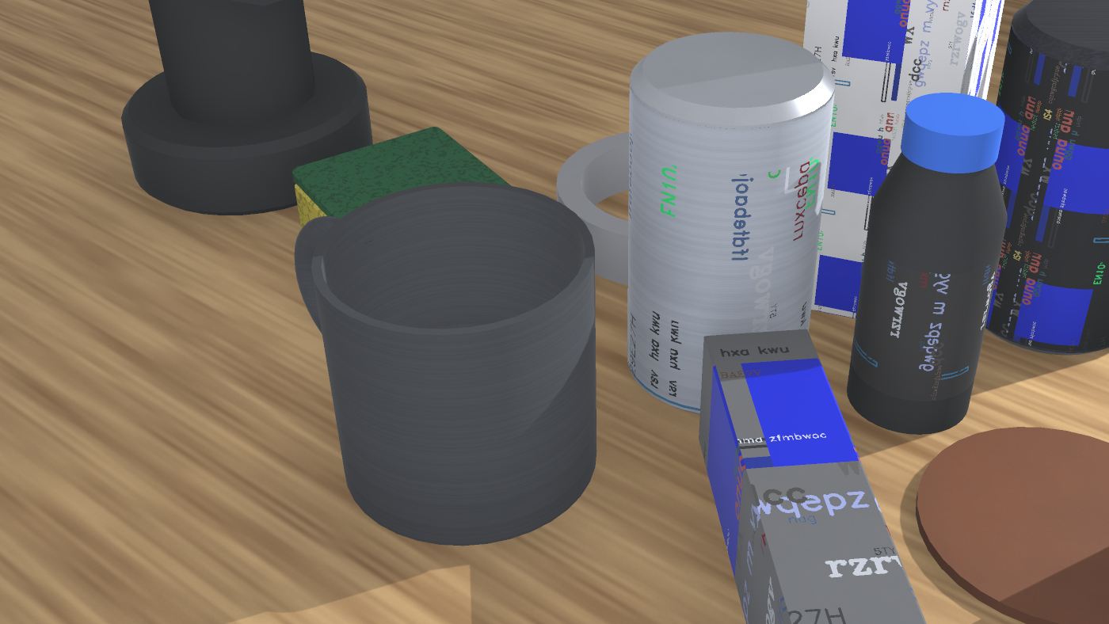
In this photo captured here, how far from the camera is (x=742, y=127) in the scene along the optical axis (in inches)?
15.35

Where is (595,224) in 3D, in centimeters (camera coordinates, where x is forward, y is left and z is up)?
(52.5, -1.7, 3.6)

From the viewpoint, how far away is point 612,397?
18.55 inches

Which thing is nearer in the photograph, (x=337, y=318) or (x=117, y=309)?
(x=337, y=318)

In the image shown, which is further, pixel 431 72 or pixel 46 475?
pixel 431 72

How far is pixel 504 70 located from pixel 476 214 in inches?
11.21

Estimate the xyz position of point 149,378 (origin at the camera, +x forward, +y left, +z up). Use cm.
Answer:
(48.8, 15.4, -2.5)

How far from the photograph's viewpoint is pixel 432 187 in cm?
43.3

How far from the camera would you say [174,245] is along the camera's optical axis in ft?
1.855

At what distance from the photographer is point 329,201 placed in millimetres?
532

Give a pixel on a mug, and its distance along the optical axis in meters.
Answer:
(458, 393), 0.376 meters

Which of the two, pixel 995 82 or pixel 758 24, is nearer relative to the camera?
pixel 995 82

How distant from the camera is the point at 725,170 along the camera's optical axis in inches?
15.70

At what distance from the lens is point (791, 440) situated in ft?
1.245

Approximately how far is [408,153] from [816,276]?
7.35 inches

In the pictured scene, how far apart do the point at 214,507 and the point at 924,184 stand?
0.834 ft

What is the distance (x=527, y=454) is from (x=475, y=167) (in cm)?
19.0

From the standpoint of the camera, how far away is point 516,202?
1.413 ft
